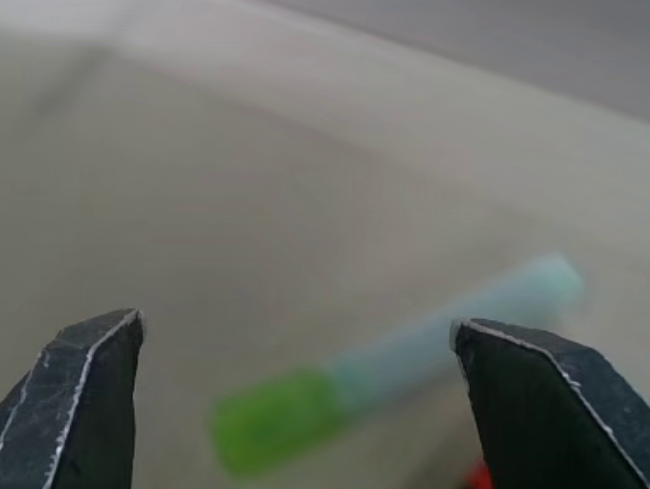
Input: Tell me the distance from the viewpoint to the spot at pixel (531,372). (in inches)
Output: 3.3
Input: Check whether the distance from the camera to the spot at pixel (598,431) is below 1 in.
Output: no
Input: What's the z-distance of the spot at pixel (85,356) from the camera in inches?
Output: 2.9
Input: From this vantage point, how far off is the spot at pixel (538,406) in inches?
Output: 3.2
Input: Estimate the camera's range to the spot at pixel (39,397). (in inches)
Output: 2.6
Input: What's the depth of the spot at pixel (621,443) in this frame in inches?
Output: 2.7
